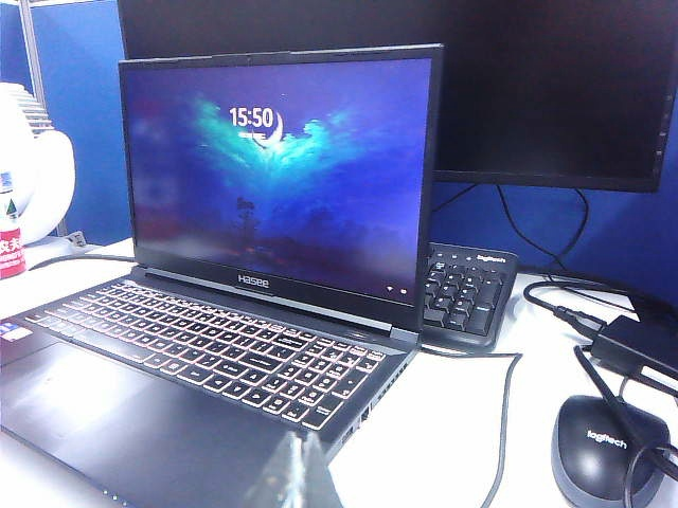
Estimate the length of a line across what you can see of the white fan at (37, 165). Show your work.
Real size ≈ 21.2 cm
Opposite edges: (37, 102), (37, 240)
Size in the image = 240 - 102 = 138 px
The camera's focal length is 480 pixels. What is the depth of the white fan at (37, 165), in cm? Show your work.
Distance = focal length × real size / size in the image = 480 × 21.2 / 138 = 73.7 cm
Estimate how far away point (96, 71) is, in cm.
85.4
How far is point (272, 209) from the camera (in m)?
0.46
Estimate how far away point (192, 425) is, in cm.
31.1
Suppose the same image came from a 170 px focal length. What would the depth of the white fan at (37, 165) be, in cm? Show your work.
Distance = focal length × real size / size in the image = 170 × 21.2 / 138 = 26.1 cm
